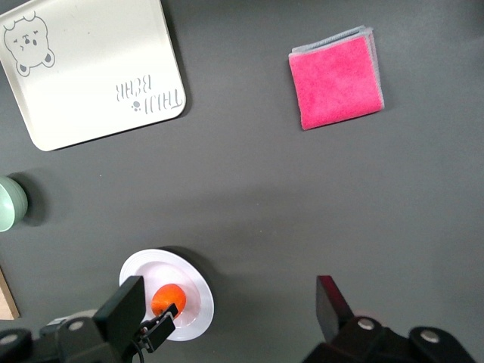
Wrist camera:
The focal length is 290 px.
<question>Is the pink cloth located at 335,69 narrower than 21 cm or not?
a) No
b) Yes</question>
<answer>b</answer>
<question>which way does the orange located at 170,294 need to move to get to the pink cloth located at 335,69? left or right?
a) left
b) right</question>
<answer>b</answer>
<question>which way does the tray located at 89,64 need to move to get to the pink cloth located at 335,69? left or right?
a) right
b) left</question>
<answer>a</answer>
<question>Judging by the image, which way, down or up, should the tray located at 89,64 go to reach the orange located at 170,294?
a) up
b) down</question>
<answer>b</answer>
